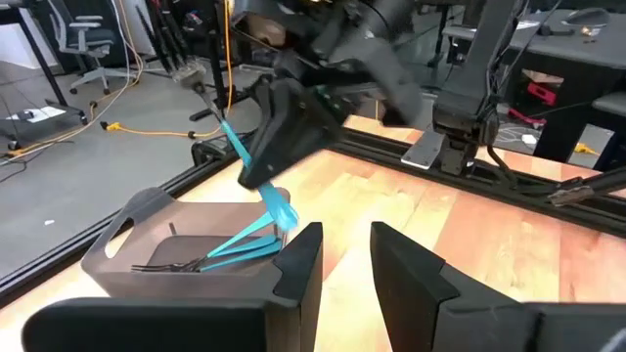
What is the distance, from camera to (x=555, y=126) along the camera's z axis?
0.77 m

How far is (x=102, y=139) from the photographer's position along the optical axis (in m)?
2.50

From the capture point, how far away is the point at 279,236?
420 mm

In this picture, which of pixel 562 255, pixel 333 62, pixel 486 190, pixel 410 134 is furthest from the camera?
pixel 410 134

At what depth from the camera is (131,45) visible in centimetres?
343.0

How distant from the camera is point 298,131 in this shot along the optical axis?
0.23 metres

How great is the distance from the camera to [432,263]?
0.240 ft

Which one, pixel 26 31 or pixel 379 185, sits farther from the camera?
pixel 26 31

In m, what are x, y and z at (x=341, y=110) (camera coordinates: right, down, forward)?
(0.018, -0.048, 0.222)

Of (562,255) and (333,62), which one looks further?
(562,255)

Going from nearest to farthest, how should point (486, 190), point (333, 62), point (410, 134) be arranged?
1. point (333, 62)
2. point (486, 190)
3. point (410, 134)

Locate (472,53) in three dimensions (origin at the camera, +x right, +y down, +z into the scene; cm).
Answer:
(21.8, -17.5, 43.6)

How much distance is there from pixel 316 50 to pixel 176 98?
3.36 meters

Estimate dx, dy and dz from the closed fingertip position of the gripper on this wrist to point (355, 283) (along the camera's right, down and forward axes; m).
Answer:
(0.037, 0.104, 0.264)

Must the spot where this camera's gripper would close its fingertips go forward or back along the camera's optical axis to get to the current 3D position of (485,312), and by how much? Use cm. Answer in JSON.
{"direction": "back", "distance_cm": 6.4}

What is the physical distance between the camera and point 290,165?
234 millimetres

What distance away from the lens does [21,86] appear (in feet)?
10.12

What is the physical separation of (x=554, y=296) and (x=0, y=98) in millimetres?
4025

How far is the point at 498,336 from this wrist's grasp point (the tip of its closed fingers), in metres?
0.07

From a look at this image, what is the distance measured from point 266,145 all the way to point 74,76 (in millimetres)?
4232

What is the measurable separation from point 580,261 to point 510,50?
0.59 meters

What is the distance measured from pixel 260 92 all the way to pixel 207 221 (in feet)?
0.78

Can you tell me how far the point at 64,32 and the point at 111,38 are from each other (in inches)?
14.99

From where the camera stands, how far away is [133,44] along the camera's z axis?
3435 millimetres

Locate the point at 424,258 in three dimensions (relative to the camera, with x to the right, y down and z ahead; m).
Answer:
(0.026, 0.019, 0.076)

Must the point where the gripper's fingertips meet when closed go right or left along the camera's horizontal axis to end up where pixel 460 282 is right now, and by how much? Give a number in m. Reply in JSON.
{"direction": "right", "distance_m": 0.019}

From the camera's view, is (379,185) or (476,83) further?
(379,185)
